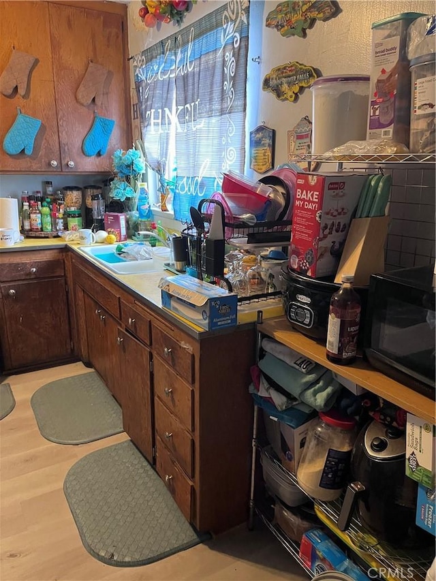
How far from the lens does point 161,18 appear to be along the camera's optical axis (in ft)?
8.41

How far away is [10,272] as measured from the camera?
110 inches

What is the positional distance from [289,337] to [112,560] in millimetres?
1058

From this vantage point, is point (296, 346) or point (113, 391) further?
point (113, 391)

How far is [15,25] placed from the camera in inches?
110

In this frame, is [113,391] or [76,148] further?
[76,148]

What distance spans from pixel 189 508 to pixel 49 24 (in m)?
2.99

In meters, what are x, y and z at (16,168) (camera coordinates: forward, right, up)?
(2.99, -1.36, 0.82)

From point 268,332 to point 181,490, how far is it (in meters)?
0.76

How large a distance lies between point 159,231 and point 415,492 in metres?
2.22

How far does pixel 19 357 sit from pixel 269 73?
230 cm

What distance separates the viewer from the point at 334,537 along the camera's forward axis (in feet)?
4.90

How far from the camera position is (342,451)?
136 centimetres

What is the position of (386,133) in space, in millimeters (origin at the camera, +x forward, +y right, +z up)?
(1239, 470, 438)

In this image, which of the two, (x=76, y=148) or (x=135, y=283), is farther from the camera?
(x=76, y=148)

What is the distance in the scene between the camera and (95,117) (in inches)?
124

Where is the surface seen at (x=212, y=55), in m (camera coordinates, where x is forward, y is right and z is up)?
(2.18, -0.03, 1.15)

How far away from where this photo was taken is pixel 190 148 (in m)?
2.49

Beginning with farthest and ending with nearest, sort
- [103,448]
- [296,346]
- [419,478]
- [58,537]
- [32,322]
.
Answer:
[32,322] → [103,448] → [58,537] → [296,346] → [419,478]

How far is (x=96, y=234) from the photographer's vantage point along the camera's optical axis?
3.03 meters

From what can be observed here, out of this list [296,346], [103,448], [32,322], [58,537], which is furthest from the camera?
[32,322]

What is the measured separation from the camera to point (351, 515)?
4.23 feet

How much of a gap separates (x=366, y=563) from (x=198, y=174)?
1905 millimetres
